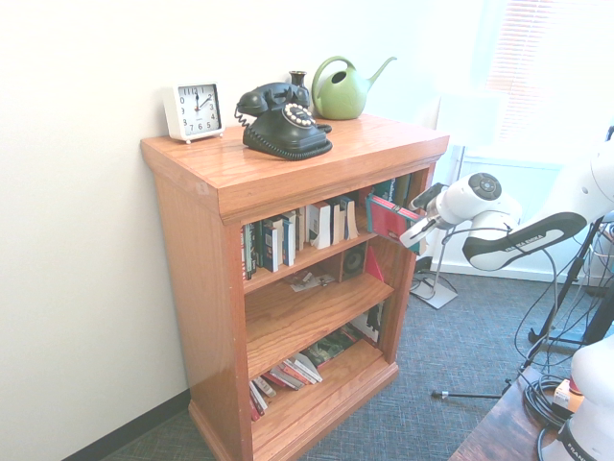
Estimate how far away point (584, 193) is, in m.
0.646
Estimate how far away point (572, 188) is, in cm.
66.0
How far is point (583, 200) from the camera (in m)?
0.650
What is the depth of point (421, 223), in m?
0.939
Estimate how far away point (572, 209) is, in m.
0.663
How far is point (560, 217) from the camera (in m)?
0.676
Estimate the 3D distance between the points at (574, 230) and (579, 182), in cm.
8.9
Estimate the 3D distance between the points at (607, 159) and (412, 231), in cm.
41.2
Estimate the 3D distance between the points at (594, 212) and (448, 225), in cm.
29.7
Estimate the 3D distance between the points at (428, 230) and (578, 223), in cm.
32.4
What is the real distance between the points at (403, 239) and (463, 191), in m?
0.215
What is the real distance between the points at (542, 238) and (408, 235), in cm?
30.2
